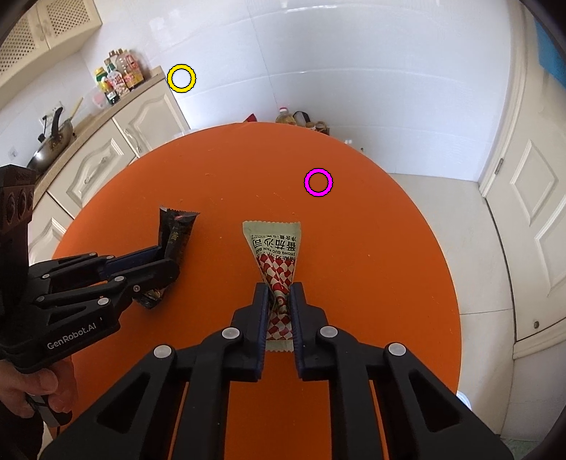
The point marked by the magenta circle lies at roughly 0.19 metres from the camera.
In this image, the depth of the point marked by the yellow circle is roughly 0.87 metres.
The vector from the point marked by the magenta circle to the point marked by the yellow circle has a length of 1.15 metres.
